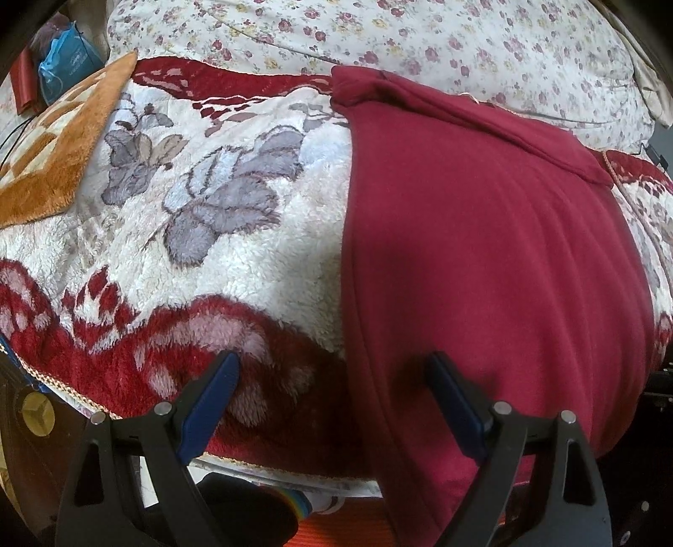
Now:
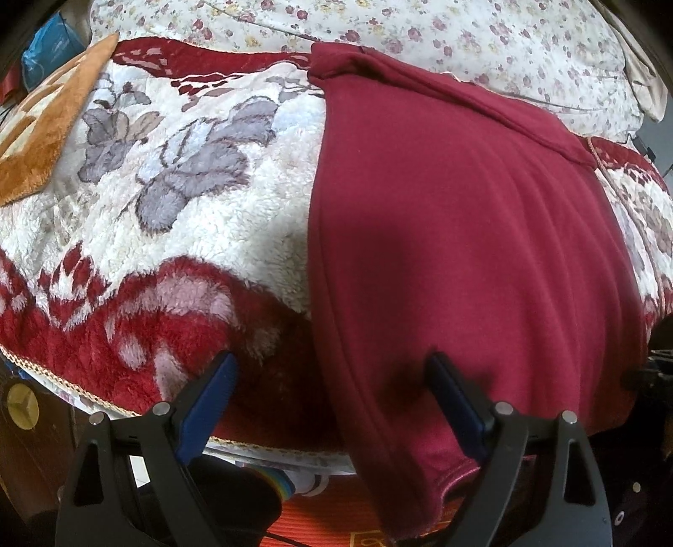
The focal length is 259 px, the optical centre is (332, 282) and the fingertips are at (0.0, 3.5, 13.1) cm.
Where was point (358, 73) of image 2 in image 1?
[380, 100]
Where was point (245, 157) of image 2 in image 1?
[275, 194]
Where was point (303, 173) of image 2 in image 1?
[333, 211]
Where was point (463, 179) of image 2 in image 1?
[487, 215]
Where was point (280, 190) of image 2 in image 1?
[310, 229]
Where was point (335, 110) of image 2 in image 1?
[360, 141]
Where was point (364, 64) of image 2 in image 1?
[386, 91]
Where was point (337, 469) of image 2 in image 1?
[357, 492]
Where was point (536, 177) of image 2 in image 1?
[556, 207]
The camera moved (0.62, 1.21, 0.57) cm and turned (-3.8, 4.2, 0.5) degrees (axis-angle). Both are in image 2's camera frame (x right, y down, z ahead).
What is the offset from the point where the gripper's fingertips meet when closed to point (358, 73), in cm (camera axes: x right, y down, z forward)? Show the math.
Match in image 1: (380, 100)
Lens distortion: too large to triangulate
Estimated depth ≈ 20.4 cm
Right of the camera ≈ 2.7 cm
Down from the camera ≈ -21.7 cm
From the fingertips = (right, down, depth) - fingertips = (2.7, -21.7, 20.4) - (0.0, 3.5, 13.1) = (2.7, -25.2, 7.3) cm
Between the fingers? no
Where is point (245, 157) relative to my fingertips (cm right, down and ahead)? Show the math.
Match in image 1: (275, 194)
Lens distortion: too large to triangulate
Estimated depth ≈ 14.4 cm
Right of the camera ≈ -5.5 cm
Down from the camera ≈ -7.9 cm
From the fingertips = (right, down, depth) - fingertips = (-5.5, -7.9, 14.4) - (0.0, 3.5, 13.1) = (-5.5, -11.4, 1.3) cm
Between the fingers? no
